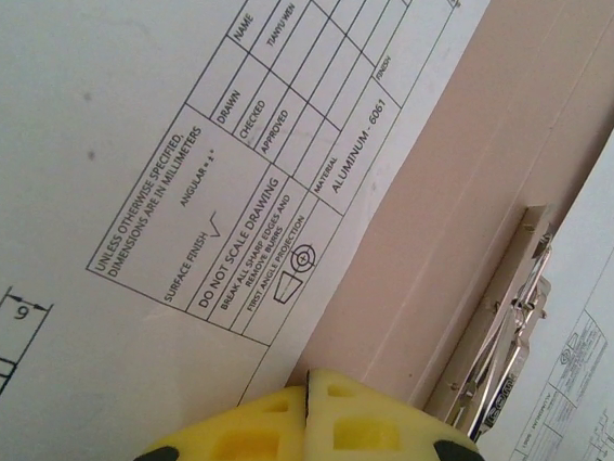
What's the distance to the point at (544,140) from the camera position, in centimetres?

11.8cm.

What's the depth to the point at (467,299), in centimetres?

11.2cm.

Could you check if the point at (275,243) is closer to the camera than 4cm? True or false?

False.

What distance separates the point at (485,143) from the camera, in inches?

4.1in.

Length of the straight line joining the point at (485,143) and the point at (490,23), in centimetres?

2.7cm.

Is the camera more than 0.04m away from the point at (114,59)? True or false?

True.

